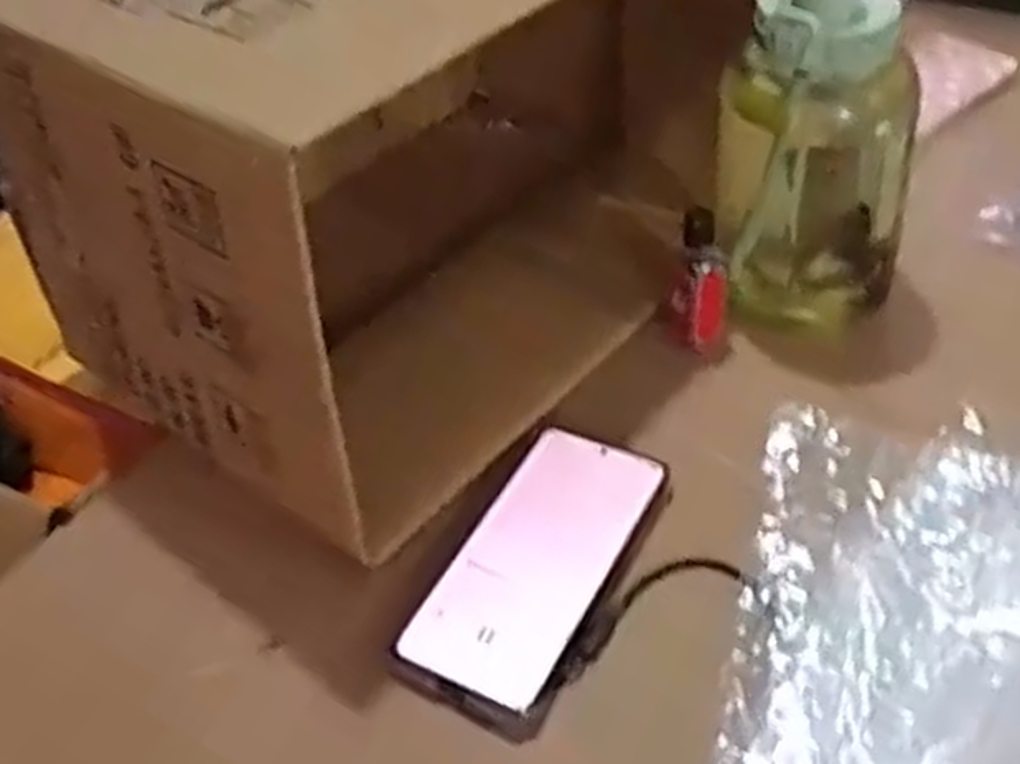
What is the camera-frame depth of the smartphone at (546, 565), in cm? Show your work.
Opposite edges: (631, 451), (471, 719)
Real span parallel to the image plane ≈ 15.4 cm
Span in the image = √((631 - 471)² + (719 - 451)²) = 312 px
Focal length ≈ 1180 px
Distance = focal length · real span / span in the image = 1180 · 15.4 / 312 = 58.2 cm
